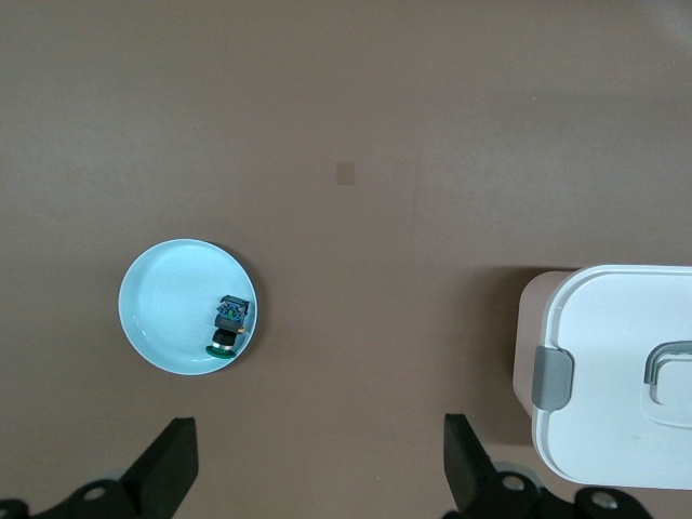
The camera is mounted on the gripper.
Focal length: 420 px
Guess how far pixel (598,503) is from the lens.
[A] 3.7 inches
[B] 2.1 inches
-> A
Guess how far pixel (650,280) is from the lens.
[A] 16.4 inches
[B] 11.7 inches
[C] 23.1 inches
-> A
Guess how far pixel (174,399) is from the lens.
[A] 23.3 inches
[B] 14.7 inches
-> A
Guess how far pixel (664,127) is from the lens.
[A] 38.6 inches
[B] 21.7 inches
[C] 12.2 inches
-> B
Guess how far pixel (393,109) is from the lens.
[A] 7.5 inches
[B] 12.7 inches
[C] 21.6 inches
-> C
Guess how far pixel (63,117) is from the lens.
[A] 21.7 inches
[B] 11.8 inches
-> A
